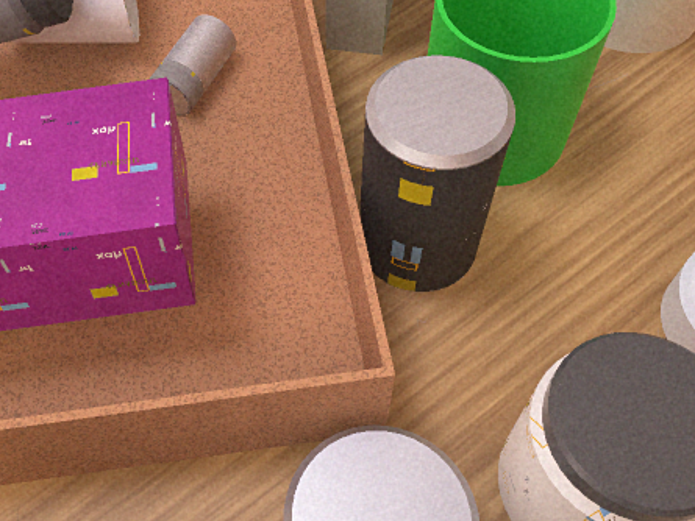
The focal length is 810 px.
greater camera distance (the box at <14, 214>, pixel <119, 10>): Pixel <119, 10>.
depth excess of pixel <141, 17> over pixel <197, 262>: 98 mm.
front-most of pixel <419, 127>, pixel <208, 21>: Pixel <419, 127>.
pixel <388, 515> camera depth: 362 mm.
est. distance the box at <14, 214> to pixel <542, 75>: 261 mm.
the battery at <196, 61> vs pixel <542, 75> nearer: Pixel <542, 75>.
